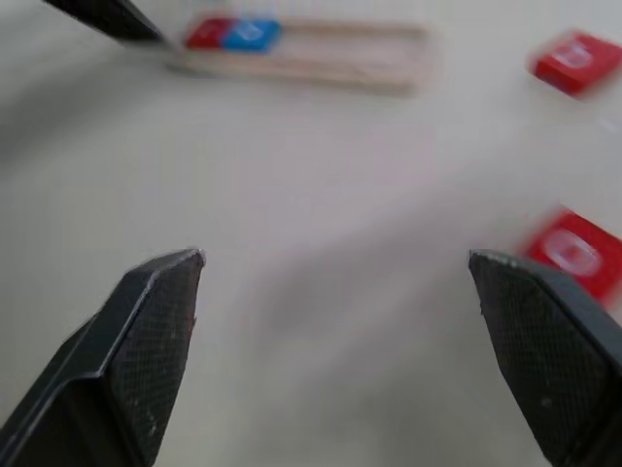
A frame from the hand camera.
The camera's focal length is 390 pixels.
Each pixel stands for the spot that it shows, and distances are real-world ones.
**Question:** How far apart, point to point, are the point at x=500, y=335 and the point at x=368, y=39?
**Answer:** ~19.4 cm

**Question:** So how far away from us is the point at x=317, y=248 in this picture?
**Answer:** ~15.6 cm

**Question:** What's the range from the camera to the point at x=257, y=421?
**Answer:** ~11.2 cm

**Question:** the depth at the point at x=527, y=72?
**Answer:** ~18.5 cm

**Question:** How far is the point at x=257, y=421 to the point at x=543, y=442?
**Answer:** ~7.3 cm

